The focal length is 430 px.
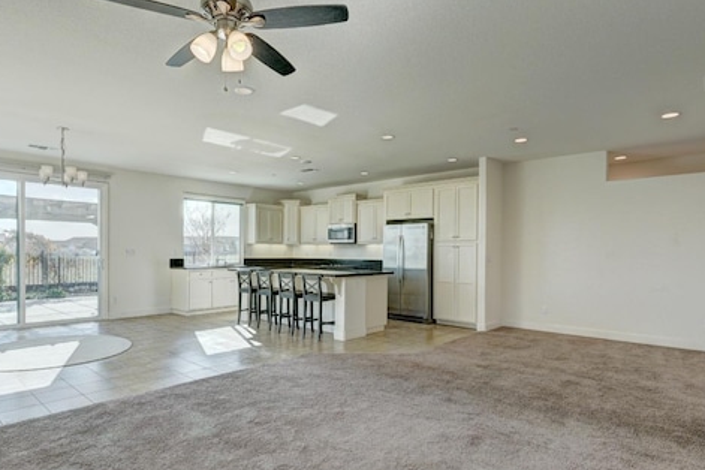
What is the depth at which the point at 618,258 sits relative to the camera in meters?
6.58

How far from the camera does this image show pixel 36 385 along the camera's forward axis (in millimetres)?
3631

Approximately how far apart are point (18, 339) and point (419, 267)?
250 inches

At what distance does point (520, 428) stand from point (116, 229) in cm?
719

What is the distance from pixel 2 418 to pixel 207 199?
6.47 metres

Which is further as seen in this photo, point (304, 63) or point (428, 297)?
point (428, 297)

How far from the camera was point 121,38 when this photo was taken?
2.91m

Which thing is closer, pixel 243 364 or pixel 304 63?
pixel 304 63

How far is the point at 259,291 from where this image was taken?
7.02m

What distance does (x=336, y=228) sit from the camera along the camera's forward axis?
9.25m

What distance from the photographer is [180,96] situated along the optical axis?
4.05m

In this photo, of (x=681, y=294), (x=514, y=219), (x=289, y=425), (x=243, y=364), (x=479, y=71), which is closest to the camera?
(x=289, y=425)

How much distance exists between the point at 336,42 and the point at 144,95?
2.08 m

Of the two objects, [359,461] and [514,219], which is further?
[514,219]

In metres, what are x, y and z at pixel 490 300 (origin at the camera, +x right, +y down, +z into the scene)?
(2.23, 1.09, 7.22)

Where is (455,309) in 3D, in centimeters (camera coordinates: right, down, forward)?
(175, 130, 752)

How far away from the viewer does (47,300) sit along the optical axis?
22.0 feet

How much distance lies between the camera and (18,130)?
5034 mm

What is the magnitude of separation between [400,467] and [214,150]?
5093 mm

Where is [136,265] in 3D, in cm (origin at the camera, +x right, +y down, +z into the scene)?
(-412, 59, 774)

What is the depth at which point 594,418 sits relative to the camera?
3436mm

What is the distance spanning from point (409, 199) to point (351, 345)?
11.1ft

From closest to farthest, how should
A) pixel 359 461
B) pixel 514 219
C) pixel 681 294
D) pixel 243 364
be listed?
pixel 359 461
pixel 243 364
pixel 681 294
pixel 514 219
